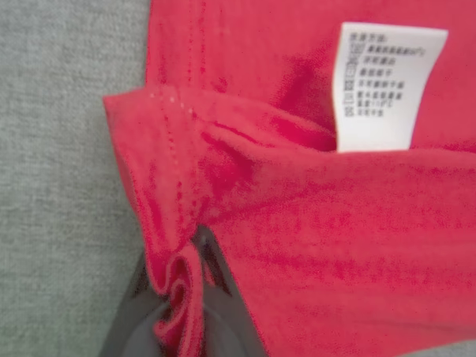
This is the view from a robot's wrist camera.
| breadth of the white care label | 2.5 centimeters. |
| the white care label z distance from camera | 10.3 centimeters. |
